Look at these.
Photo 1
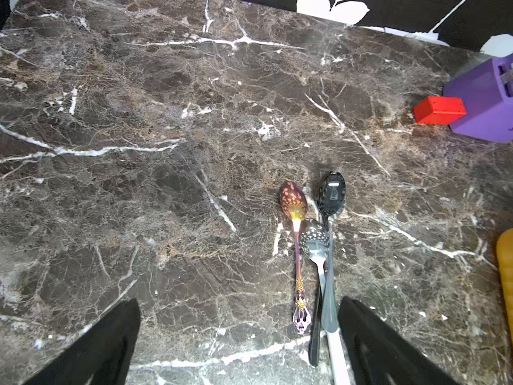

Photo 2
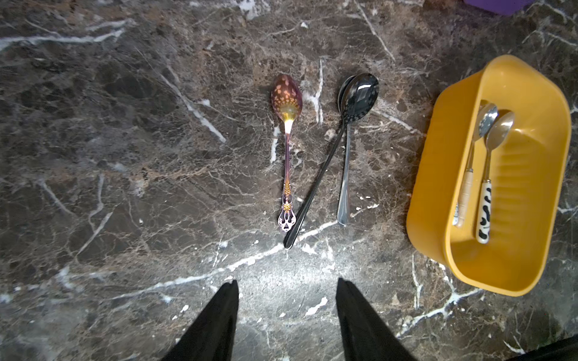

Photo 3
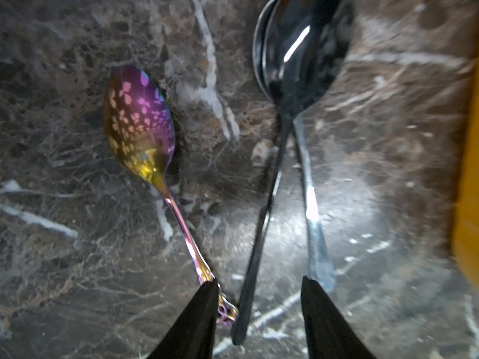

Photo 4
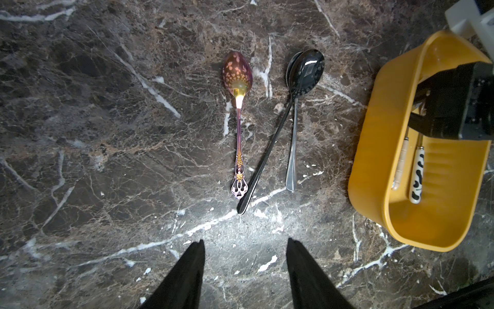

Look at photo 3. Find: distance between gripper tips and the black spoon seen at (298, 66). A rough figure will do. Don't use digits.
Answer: ten centimetres
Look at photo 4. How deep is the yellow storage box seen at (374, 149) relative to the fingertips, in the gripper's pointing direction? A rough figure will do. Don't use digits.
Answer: fourteen centimetres
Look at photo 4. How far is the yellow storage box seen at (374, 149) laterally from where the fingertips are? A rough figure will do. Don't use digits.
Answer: right: seventeen centimetres
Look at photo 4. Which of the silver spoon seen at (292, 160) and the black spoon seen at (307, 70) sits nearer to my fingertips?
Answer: the silver spoon
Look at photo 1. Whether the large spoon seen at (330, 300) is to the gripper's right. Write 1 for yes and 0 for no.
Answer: 1
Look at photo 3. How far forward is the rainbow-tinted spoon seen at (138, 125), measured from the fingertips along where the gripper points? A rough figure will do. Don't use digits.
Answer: four centimetres
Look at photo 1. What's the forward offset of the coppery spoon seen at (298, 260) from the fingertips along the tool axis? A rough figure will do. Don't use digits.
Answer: thirteen centimetres
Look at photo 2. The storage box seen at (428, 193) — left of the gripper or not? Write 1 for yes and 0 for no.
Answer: 0
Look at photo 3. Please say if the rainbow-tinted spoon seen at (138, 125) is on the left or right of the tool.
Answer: left
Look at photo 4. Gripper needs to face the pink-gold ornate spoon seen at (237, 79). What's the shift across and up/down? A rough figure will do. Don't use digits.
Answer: left: one centimetre, up: seven centimetres
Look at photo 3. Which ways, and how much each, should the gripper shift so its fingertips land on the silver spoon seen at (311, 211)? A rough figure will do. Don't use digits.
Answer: right: four centimetres, up: one centimetre, forward: four centimetres
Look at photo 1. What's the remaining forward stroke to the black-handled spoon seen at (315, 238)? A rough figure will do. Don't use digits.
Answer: sixteen centimetres
